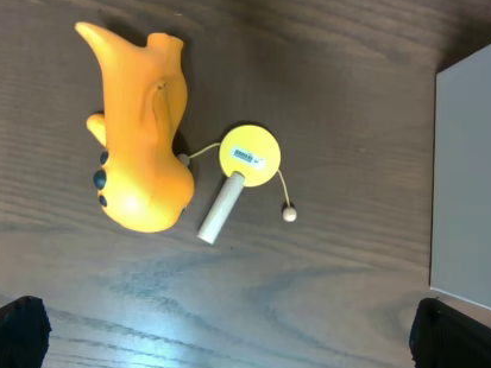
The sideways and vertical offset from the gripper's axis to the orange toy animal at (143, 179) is 5.2 centimetres to the left and 3.7 centimetres down.
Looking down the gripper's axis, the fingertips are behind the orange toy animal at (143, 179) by 15.6 centimetres.
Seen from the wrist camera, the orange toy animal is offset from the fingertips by 5.2 centimetres to the left.
